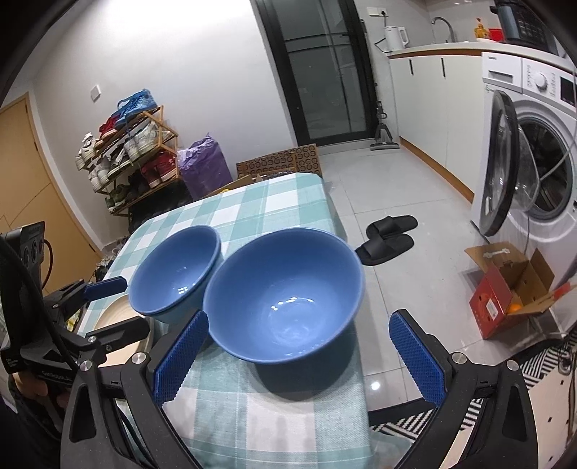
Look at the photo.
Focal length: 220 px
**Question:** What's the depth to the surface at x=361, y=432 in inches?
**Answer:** 6.2 inches.

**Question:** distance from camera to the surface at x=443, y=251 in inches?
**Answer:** 32.4 inches.

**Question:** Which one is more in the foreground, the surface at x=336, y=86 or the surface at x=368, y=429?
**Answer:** The surface at x=368, y=429.

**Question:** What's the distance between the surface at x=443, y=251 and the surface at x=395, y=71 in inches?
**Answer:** 59.7 inches.

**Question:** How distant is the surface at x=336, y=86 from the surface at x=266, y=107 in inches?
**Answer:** 34.2 inches.

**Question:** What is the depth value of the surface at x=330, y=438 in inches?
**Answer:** 6.4 inches.

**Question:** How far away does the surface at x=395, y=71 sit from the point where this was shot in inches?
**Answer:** 48.2 inches.

